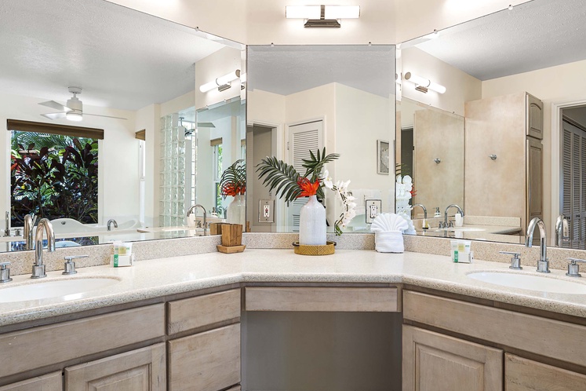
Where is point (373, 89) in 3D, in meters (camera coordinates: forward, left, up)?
(2.27, -0.48, 0.63)

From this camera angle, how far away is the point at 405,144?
2199 mm

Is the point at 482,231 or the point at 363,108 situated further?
the point at 363,108

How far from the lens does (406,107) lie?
2211 millimetres

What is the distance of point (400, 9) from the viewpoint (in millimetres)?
2239

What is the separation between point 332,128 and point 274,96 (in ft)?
1.30

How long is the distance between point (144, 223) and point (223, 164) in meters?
0.55

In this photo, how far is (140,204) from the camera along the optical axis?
1.91 meters

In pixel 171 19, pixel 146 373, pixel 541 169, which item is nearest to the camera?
pixel 146 373

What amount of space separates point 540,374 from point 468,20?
5.49 ft

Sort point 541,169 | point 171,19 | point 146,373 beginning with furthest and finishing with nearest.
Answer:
point 171,19 > point 541,169 > point 146,373

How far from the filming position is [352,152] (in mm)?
2260

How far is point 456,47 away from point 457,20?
0.45 ft

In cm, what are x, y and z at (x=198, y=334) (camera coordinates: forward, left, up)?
(147, 36, -54)

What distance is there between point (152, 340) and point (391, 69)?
188 cm

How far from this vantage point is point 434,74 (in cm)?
210

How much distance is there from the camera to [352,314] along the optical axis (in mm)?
2246

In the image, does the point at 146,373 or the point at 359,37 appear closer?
the point at 146,373

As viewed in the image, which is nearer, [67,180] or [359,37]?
[67,180]

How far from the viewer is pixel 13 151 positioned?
61.6 inches

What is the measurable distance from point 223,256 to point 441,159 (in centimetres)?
129

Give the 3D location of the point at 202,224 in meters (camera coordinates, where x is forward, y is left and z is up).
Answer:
(2.14, 0.50, -0.16)

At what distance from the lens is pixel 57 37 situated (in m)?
1.69
